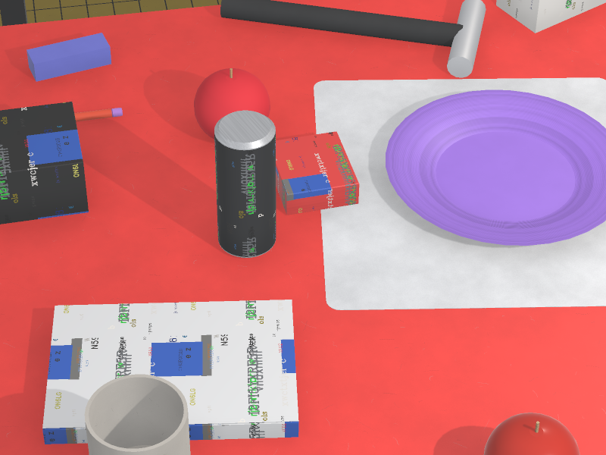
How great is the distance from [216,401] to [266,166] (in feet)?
0.71

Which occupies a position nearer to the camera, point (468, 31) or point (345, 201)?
point (345, 201)

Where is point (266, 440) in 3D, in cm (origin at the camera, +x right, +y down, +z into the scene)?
(-3.0, 17.2, 129.1)

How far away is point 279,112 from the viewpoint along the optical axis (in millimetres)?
1612

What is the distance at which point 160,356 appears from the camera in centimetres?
133.4

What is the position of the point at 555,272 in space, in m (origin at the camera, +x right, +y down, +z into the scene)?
(0.228, 0.041, 1.441)

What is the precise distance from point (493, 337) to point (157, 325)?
289 millimetres

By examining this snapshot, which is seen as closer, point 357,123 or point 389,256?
point 389,256

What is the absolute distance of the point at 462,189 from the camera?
1518 millimetres

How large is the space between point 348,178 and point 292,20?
0.919 feet

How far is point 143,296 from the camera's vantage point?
141.4 cm

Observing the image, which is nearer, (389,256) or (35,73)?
(389,256)

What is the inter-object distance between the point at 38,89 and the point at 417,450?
0.60 meters

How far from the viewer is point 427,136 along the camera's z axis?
61.70 inches

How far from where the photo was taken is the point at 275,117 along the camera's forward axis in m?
1.61

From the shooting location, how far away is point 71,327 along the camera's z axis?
4.458ft

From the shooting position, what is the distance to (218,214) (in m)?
1.43
